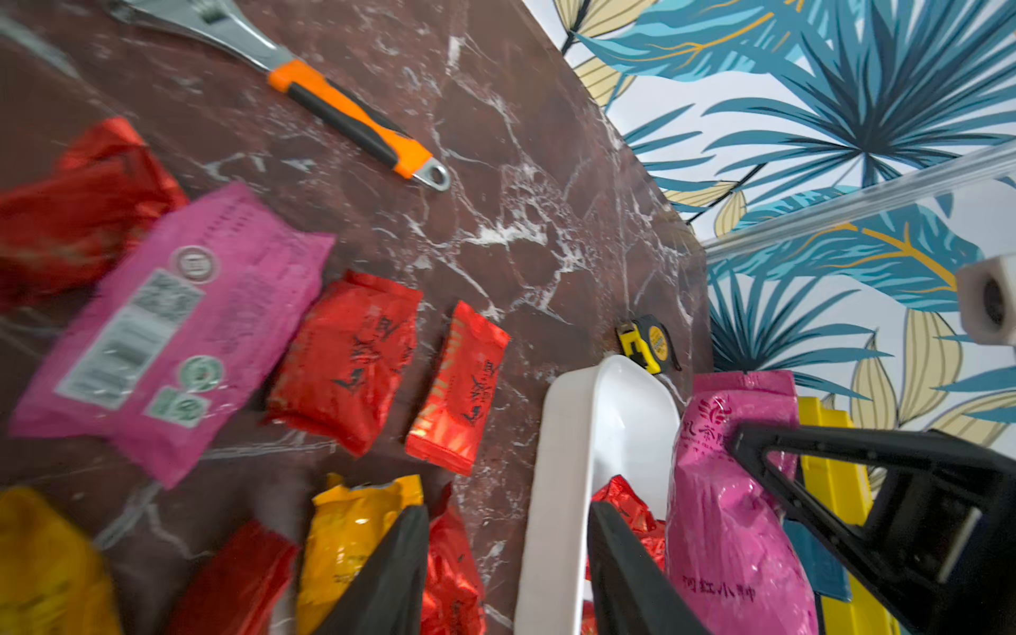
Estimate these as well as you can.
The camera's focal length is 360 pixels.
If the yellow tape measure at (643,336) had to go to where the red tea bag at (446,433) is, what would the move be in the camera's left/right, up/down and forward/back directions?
Left 20.3 cm, down 5.1 cm, back 18.3 cm
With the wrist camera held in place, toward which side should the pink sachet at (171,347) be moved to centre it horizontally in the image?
Right
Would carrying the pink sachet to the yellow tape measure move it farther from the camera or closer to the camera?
Farther
